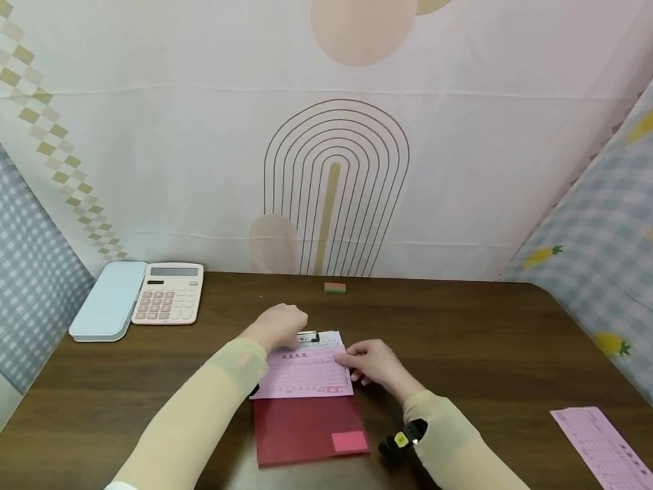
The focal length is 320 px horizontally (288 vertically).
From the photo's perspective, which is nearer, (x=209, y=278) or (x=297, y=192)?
(x=297, y=192)

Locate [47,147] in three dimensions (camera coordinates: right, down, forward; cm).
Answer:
(-41.2, -16.0, 43.3)

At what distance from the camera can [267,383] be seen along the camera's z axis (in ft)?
1.681

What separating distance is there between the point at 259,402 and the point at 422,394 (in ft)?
0.781

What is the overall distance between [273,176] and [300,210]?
0.093 meters

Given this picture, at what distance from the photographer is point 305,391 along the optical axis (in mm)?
511

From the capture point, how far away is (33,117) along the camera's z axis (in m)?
0.404

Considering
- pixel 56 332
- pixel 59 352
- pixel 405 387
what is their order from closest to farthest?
pixel 405 387 → pixel 59 352 → pixel 56 332

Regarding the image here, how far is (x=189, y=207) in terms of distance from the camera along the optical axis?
1.919 feet

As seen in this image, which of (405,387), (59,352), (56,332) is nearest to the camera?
(405,387)

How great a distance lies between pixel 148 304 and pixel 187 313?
0.257 feet

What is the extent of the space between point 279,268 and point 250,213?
0.173 m

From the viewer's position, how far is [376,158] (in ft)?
1.803

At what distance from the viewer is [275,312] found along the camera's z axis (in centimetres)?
52.0

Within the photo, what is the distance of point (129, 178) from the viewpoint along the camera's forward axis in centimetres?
52.5

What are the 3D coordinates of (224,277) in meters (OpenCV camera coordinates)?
(-0.220, 0.079, 0.683)

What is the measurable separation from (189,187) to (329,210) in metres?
0.262

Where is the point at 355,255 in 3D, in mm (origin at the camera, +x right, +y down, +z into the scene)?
(60, 25, 710)

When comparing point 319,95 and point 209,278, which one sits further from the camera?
point 209,278

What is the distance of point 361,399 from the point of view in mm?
523

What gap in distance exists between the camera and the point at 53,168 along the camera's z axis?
1.485 ft

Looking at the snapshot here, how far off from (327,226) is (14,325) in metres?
0.562

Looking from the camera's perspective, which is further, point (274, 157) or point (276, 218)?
point (276, 218)
